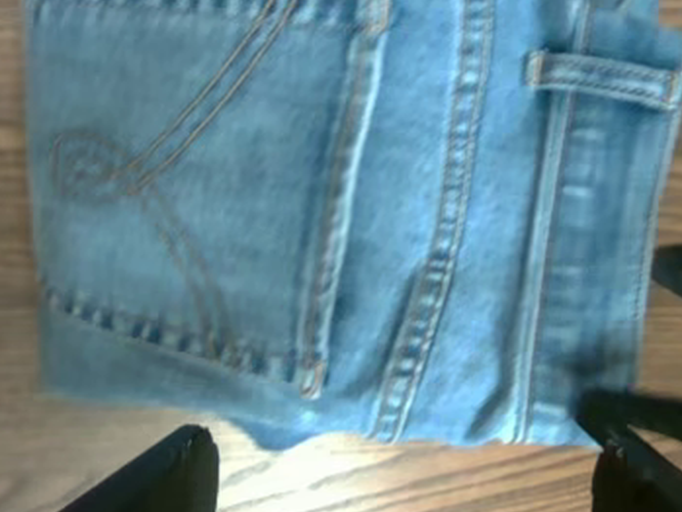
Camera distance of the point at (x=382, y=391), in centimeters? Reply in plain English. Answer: Estimated at 23.1 centimeters.
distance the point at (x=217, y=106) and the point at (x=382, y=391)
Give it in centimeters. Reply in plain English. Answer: Just about 11.7 centimeters.
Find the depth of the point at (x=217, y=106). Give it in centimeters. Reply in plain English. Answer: It's 22.9 centimeters away.
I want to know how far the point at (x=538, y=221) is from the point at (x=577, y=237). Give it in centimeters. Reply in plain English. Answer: Approximately 1.5 centimeters.
